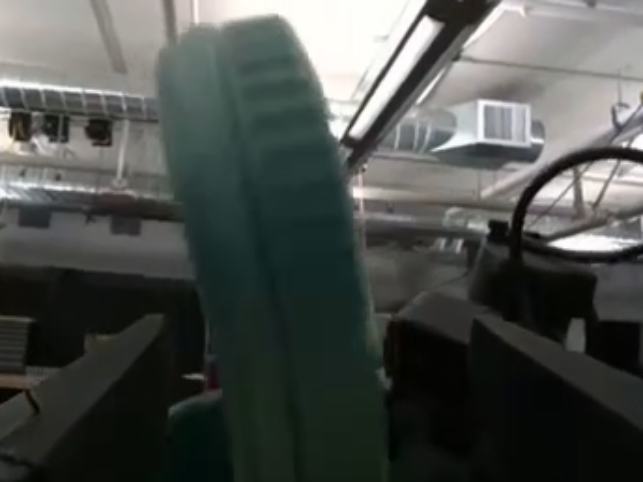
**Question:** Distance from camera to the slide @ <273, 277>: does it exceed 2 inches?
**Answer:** Yes.

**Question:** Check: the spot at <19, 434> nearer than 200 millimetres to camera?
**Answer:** Yes.

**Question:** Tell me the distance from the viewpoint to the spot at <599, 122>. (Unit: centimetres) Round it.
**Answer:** Around 416 centimetres.

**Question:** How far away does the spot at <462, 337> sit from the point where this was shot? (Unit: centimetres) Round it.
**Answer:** Around 28 centimetres.

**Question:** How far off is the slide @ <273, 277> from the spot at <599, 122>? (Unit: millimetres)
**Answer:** Around 4532 millimetres.

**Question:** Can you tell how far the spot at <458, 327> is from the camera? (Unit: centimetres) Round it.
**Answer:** Around 29 centimetres.

